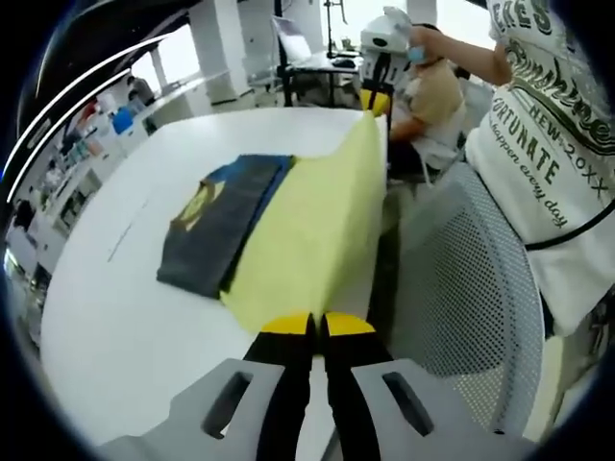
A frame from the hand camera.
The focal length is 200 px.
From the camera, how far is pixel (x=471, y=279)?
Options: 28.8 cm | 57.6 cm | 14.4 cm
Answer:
14.4 cm
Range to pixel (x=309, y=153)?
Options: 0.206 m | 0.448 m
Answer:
0.448 m
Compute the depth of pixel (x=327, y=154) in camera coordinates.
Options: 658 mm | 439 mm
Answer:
439 mm
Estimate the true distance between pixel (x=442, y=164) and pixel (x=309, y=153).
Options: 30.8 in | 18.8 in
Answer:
30.8 in
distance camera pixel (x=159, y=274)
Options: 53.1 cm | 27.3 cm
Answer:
27.3 cm
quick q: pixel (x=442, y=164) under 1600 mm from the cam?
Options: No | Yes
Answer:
Yes
